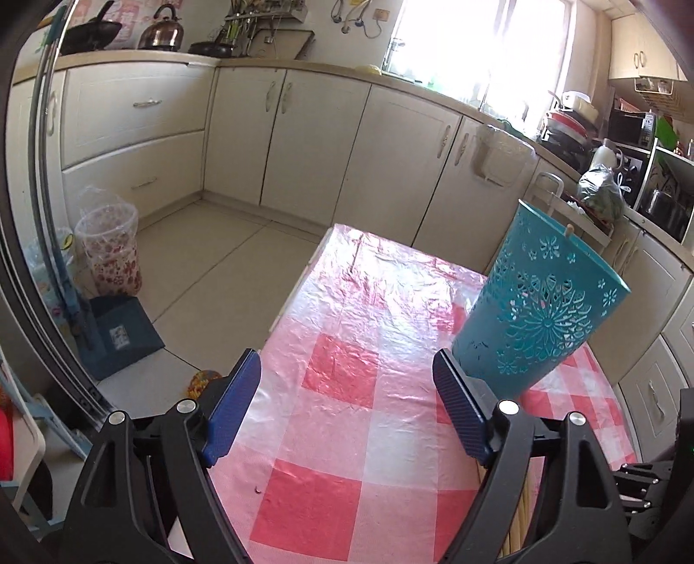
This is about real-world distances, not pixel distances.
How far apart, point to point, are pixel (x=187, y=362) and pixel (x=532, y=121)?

2.039 m

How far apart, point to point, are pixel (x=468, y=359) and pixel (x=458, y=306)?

0.112 m

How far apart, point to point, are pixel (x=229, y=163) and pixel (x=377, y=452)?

1.337 m

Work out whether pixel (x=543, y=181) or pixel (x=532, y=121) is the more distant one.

pixel (x=532, y=121)

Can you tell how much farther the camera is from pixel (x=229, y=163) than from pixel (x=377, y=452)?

0.981 m

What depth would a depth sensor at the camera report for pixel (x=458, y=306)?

0.321 m

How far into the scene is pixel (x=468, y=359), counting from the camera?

0.222 m

